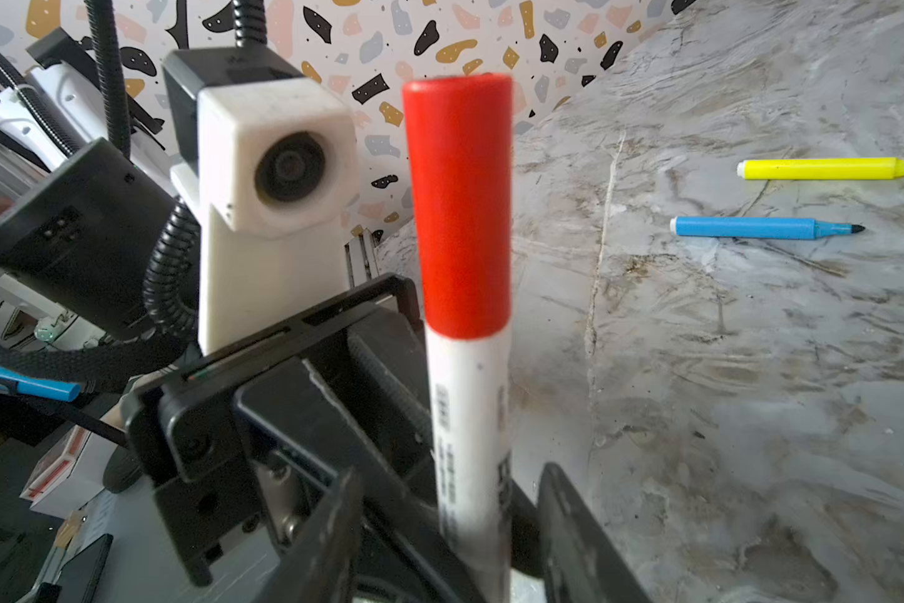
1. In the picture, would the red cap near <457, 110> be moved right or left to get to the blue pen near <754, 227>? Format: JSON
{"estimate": "right"}
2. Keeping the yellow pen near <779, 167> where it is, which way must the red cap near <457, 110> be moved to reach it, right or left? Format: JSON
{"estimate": "right"}
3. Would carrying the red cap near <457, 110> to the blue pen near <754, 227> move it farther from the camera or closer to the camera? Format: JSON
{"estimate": "farther"}
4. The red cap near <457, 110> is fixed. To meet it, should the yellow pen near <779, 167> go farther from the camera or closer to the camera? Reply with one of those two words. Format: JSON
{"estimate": "closer"}
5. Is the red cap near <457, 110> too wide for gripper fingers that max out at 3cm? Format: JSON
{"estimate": false}
